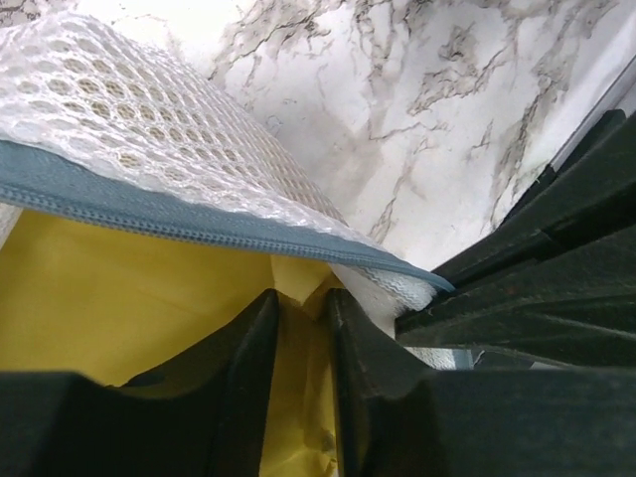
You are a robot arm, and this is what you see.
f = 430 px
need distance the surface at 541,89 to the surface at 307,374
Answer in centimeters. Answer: 28.4
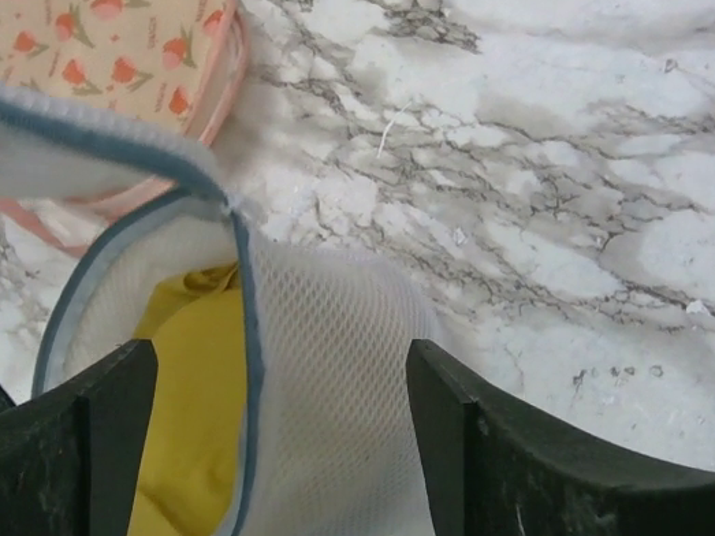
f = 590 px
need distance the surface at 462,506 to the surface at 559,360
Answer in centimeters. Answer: 23.3
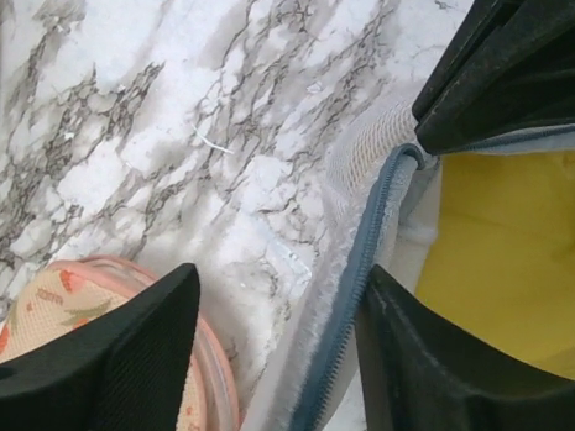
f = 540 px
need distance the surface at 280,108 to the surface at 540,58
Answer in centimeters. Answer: 25.4
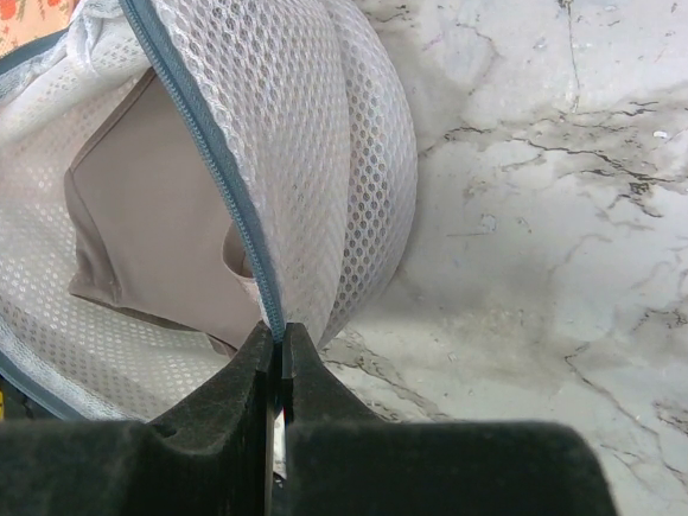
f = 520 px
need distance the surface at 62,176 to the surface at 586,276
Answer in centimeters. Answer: 20.9
